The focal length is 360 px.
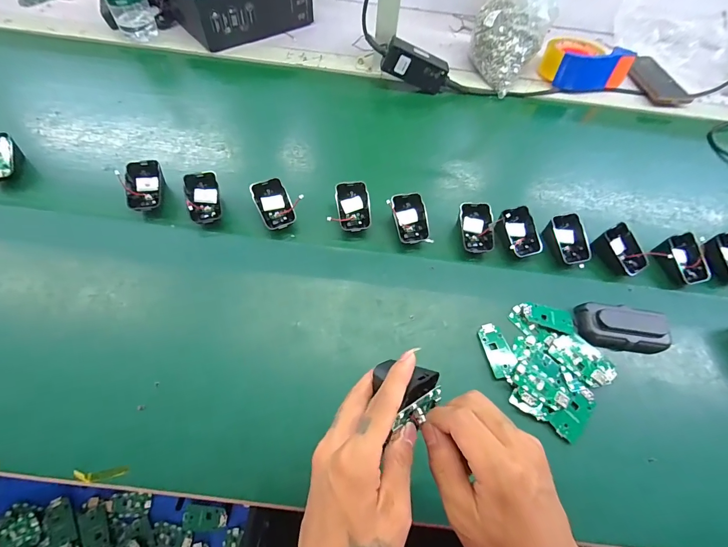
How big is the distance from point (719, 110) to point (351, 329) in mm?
894

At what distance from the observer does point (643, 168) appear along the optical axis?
2.421 feet

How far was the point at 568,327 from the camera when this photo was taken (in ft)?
1.446

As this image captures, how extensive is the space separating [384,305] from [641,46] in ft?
2.817

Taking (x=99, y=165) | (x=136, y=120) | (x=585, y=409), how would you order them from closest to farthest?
(x=585, y=409) → (x=99, y=165) → (x=136, y=120)

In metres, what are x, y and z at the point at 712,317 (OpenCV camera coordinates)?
(0.467, 0.059, 0.476)

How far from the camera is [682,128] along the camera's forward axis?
689 millimetres

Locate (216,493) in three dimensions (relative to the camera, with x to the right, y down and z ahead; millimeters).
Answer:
(-139, 209, 337)

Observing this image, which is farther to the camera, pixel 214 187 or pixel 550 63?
pixel 550 63

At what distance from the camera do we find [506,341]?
0.433 m

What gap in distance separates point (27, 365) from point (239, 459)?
0.828ft

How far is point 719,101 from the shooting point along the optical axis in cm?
73.5

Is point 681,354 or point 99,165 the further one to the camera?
point 99,165

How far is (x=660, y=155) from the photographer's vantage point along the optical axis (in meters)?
0.715

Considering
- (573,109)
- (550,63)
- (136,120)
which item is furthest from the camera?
(573,109)

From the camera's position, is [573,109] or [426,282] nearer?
[426,282]

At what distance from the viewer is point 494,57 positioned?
2.149 ft

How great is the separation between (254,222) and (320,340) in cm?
20.7

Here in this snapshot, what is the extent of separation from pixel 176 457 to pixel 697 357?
2.018 feet

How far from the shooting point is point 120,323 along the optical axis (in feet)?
1.350

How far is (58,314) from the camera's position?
0.413 m

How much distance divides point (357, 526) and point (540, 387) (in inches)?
11.06

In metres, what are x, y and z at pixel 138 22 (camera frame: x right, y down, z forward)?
(-0.427, -0.473, 0.673)
